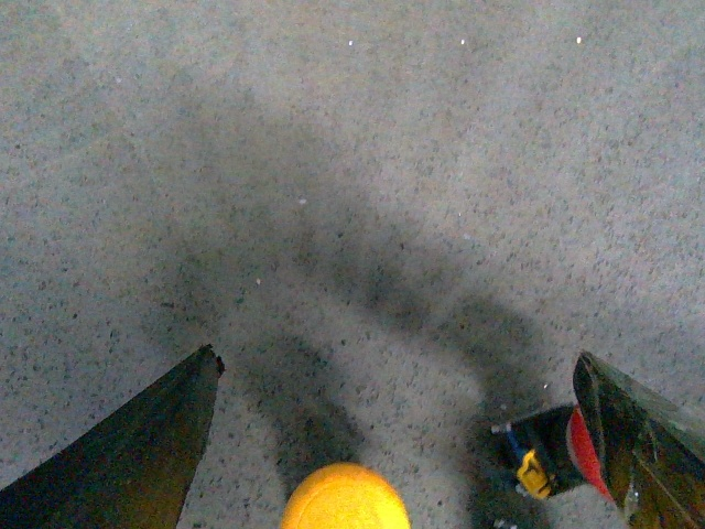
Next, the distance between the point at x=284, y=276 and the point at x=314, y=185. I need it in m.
0.060 m
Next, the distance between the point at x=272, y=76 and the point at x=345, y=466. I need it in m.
0.255 m
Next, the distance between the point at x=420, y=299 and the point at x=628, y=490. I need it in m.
0.152 m
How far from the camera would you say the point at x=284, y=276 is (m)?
0.232 m
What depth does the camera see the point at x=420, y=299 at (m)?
0.231 m
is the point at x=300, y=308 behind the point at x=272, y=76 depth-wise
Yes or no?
no
